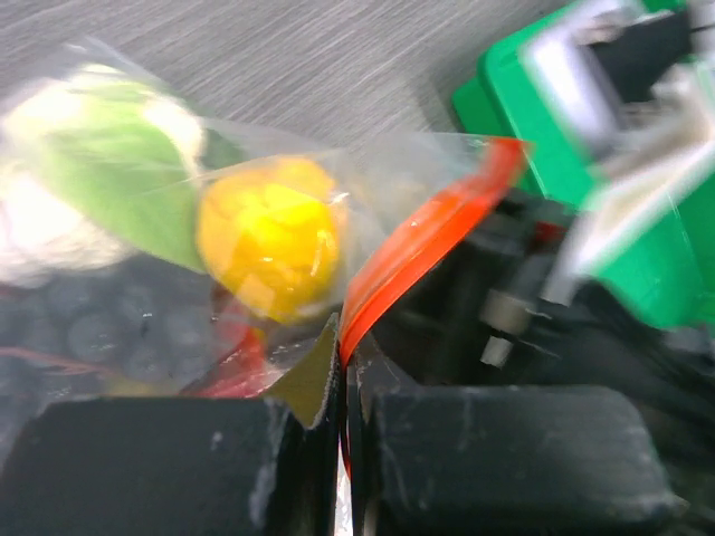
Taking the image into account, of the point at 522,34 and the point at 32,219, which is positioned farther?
the point at 522,34

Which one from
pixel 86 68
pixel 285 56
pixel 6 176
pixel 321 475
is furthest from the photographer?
pixel 285 56

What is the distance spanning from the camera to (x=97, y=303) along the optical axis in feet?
0.78

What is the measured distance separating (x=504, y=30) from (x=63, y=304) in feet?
1.29

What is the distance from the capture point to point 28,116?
235 millimetres

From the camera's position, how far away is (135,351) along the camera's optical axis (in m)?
0.24

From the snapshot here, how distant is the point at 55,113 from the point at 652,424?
0.30m

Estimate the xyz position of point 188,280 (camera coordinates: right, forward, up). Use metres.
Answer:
(-0.097, 0.248, -0.006)

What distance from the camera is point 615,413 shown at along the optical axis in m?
0.03

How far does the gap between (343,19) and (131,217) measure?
0.675 feet

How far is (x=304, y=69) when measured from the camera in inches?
11.96

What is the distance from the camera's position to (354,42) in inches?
12.59

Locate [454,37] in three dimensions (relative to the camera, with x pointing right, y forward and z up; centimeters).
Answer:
(7.8, 35.7, 19.1)

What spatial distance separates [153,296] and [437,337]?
6.90 inches

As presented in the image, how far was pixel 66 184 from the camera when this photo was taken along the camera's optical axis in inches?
9.02

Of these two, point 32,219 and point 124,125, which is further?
point 124,125

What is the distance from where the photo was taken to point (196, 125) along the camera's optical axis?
272mm

